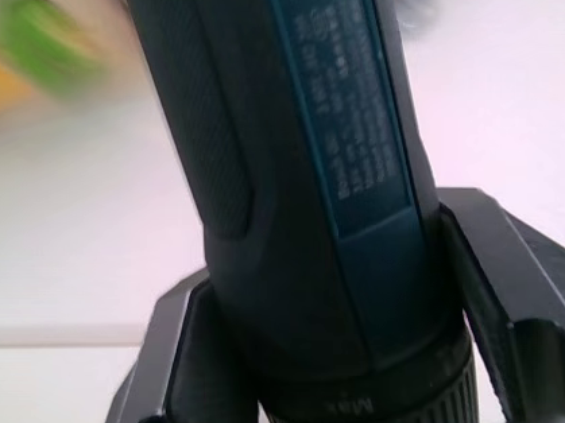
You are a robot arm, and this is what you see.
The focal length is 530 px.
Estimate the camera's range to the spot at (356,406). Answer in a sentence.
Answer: The spot at (356,406) sits about 7.2 centimeters away.
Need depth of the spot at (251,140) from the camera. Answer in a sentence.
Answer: That's 6.1 centimeters.
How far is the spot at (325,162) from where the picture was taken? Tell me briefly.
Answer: Roughly 6.1 centimeters from the viewpoint.
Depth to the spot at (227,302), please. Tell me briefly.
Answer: 7.3 centimeters from the camera.
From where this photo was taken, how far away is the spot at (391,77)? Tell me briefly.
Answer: Looks like 6.3 centimeters.
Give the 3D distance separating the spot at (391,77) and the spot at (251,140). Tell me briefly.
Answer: Roughly 1.8 centimeters in a straight line.
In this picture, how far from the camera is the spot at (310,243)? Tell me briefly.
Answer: Somewhere near 6.4 centimeters.
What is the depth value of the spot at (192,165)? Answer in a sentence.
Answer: I'd say 6.6 centimeters.
